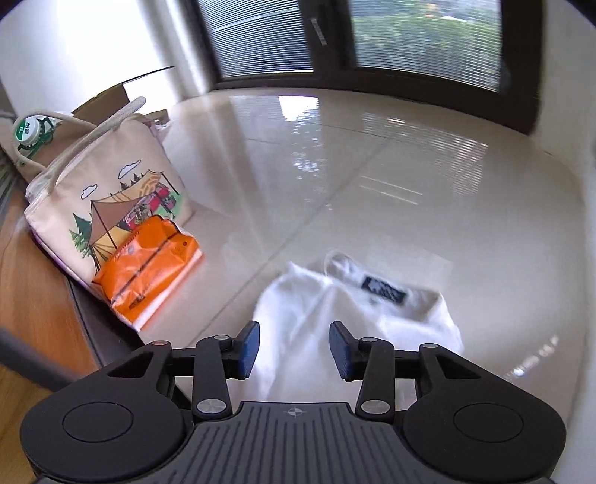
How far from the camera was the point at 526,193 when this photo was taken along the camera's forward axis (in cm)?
36.4

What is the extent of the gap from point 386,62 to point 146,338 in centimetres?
89.5

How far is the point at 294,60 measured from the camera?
84.3 centimetres

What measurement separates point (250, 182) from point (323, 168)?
14.1 cm

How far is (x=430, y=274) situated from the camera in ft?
1.03

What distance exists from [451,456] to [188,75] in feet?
4.92

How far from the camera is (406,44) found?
56.7cm

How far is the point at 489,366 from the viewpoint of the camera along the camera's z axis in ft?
0.74

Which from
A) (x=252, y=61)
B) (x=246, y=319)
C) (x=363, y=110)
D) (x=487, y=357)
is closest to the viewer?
(x=487, y=357)

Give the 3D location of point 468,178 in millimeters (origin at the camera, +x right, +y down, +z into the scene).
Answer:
(307, -142, 414)

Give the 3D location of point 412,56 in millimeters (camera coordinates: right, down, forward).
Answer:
(331, -570, 585)

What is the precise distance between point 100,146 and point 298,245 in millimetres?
317

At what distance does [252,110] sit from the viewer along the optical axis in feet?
2.67

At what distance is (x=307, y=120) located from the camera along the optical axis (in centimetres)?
66.7

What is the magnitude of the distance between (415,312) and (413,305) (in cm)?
1.3

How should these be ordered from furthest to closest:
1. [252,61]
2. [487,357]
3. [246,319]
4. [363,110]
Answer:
[252,61], [363,110], [246,319], [487,357]

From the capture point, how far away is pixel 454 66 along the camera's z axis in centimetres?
52.6

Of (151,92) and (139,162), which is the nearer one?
(139,162)

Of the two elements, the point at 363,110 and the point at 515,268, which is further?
the point at 363,110

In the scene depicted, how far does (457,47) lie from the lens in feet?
1.57

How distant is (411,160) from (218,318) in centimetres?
42.8

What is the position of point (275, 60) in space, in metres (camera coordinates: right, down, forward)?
(-0.072, -0.768, 0.888)

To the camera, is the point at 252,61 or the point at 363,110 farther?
the point at 252,61
